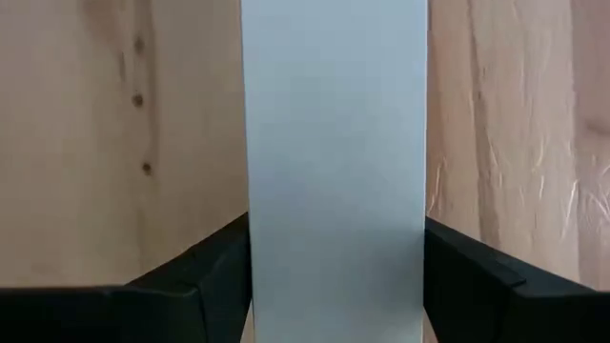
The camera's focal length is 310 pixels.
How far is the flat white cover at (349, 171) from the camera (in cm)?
8.2
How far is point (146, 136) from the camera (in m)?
0.123
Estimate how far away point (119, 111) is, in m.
0.122
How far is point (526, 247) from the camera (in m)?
0.131
